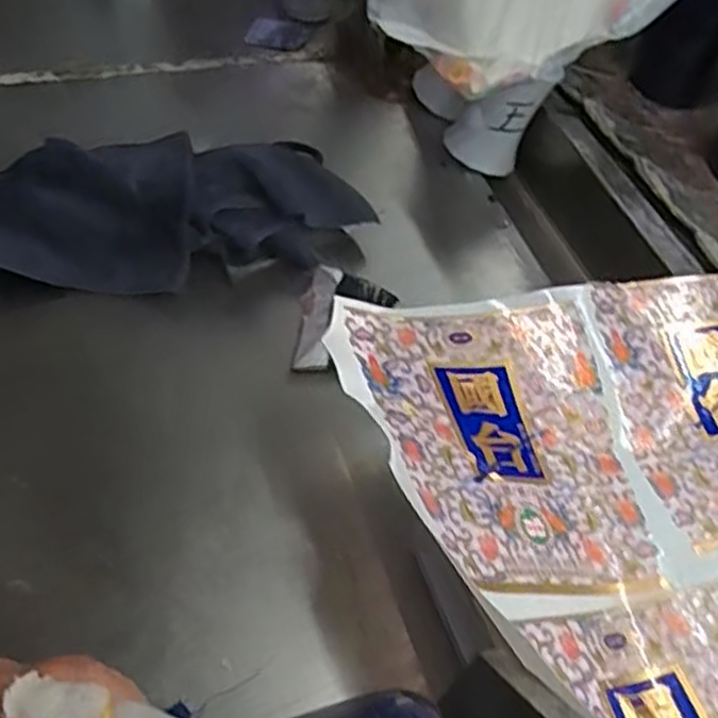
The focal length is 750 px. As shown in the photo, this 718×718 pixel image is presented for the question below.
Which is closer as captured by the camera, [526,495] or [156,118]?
[526,495]

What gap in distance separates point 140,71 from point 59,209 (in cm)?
22.0

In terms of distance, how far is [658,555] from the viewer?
33.9 cm

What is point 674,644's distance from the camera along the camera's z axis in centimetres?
31.2

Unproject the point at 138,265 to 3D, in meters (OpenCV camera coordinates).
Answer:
(-0.137, -0.058, 0.467)

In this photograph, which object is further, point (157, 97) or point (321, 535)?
point (157, 97)

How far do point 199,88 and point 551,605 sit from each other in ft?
1.746

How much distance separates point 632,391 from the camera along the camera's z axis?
0.384 metres

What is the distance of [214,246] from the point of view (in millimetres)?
478

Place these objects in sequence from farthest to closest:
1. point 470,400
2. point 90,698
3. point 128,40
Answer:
1. point 128,40
2. point 470,400
3. point 90,698

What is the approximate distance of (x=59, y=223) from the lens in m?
0.466

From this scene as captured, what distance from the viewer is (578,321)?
0.388 m

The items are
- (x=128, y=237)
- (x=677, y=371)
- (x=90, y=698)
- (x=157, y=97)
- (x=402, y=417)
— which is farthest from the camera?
(x=157, y=97)

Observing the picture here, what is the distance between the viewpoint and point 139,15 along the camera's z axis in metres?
0.860

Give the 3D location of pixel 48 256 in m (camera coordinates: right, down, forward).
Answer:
(-0.192, -0.063, 0.462)

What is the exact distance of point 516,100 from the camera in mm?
556

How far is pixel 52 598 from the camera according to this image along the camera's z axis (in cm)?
34.3

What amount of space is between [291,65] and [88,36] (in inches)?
13.64

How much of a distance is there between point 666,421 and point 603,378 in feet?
0.128

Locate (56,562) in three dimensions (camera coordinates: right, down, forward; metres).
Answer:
(-0.144, 0.097, 0.355)

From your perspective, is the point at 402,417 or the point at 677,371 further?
the point at 677,371

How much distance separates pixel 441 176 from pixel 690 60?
222mm

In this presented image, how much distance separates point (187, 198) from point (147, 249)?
0.041 metres
